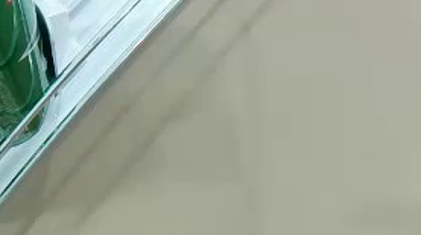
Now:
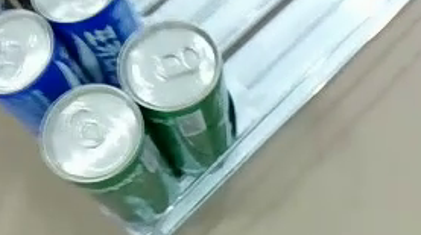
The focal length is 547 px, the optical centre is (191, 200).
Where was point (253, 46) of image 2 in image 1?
out of view
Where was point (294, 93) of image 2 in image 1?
[137, 17]
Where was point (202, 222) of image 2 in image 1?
[17, 215]
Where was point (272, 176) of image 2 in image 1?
[114, 137]
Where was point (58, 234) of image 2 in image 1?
out of view
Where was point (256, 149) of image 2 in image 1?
[87, 100]
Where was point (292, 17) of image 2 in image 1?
out of view
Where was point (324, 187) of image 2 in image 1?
[190, 146]
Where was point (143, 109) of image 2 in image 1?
out of view
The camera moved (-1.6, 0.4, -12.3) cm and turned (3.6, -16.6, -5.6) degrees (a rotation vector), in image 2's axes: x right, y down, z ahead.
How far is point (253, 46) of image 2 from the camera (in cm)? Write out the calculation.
Match in image 1: out of view, so can't triangulate
Depth by eye ≈ 40.9 cm
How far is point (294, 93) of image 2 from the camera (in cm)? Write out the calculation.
Match in image 1: (137, 17)
Lens distortion: too large to triangulate
Depth by eye ≈ 39.7 cm
